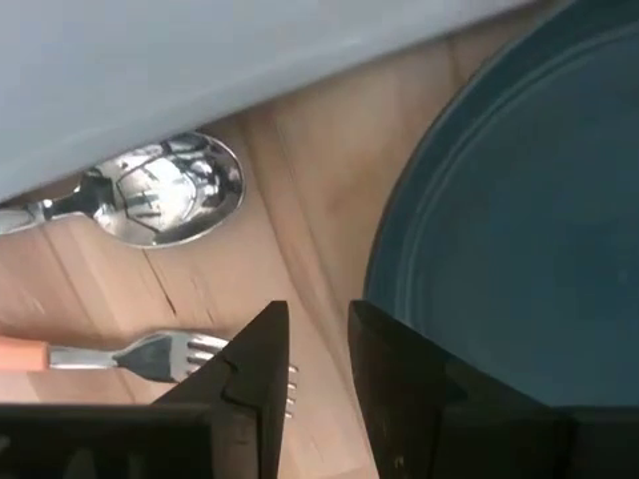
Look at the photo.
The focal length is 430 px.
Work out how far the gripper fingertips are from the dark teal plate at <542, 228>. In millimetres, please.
93 millimetres
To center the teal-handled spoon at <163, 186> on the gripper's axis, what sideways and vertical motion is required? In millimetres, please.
Left by 47 millimetres, up by 24 millimetres
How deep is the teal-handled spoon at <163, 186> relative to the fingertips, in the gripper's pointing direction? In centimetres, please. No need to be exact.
4 centimetres
